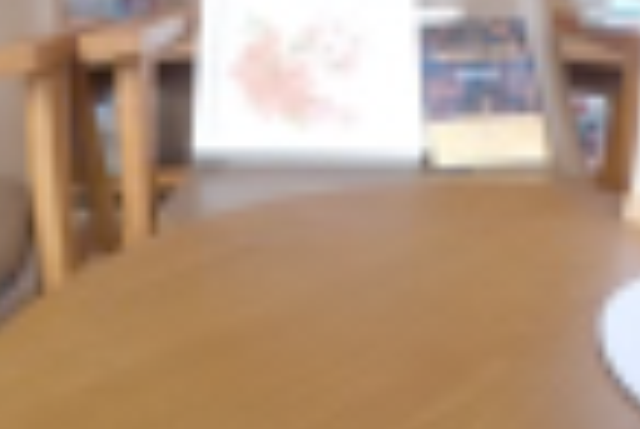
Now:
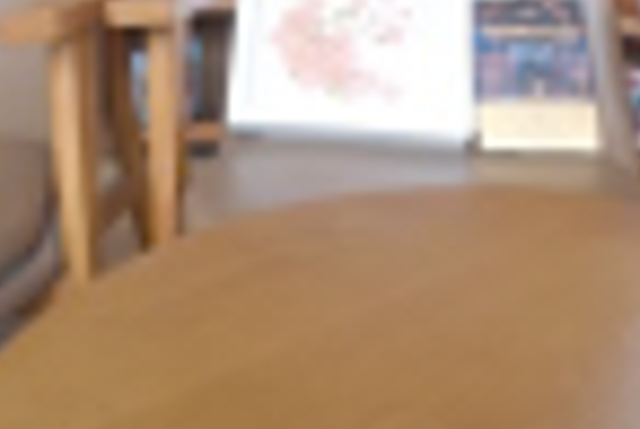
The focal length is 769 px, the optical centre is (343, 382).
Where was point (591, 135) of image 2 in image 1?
[538, 146]
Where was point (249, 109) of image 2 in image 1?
[214, 138]
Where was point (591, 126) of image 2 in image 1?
[538, 138]
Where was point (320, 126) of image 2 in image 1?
[281, 152]
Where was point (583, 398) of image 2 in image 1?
[535, 336]
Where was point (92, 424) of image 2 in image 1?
[89, 377]
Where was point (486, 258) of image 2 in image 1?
[441, 236]
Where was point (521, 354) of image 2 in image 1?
[477, 306]
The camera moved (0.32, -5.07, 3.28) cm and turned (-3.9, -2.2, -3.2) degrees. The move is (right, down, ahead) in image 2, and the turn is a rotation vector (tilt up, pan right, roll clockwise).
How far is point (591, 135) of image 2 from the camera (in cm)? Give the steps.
Match in image 1: (538, 146)
Lens distortion: too large to triangulate
Estimated depth: about 88.9 cm
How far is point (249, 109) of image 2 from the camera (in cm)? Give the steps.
Match in image 1: (214, 138)
Lens distortion: too large to triangulate
Estimated depth: about 88.9 cm
